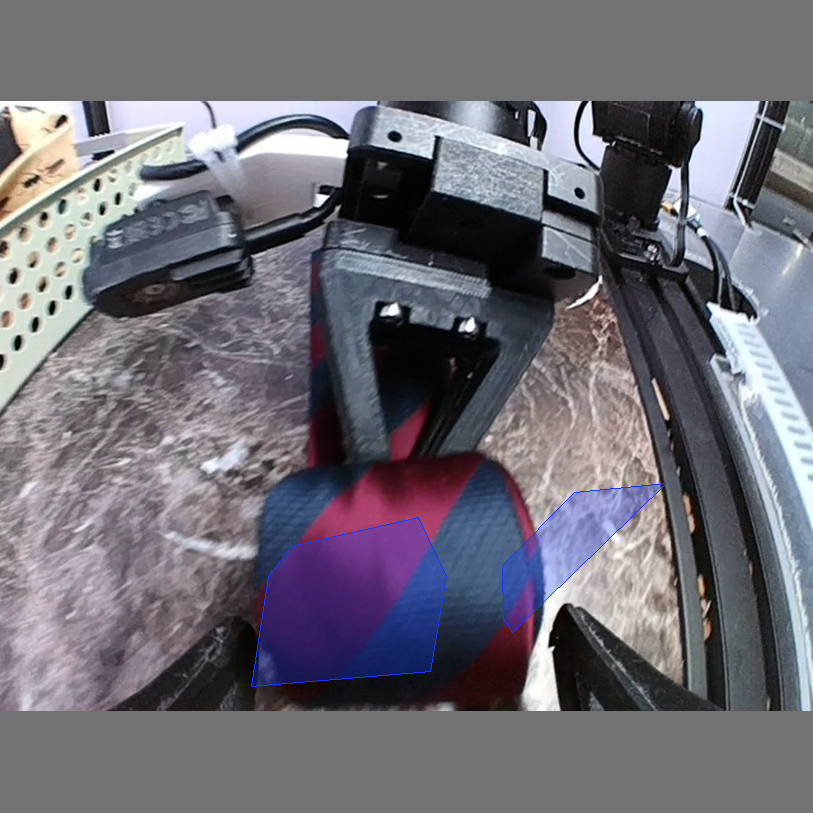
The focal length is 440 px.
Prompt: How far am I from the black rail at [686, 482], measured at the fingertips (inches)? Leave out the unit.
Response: 6

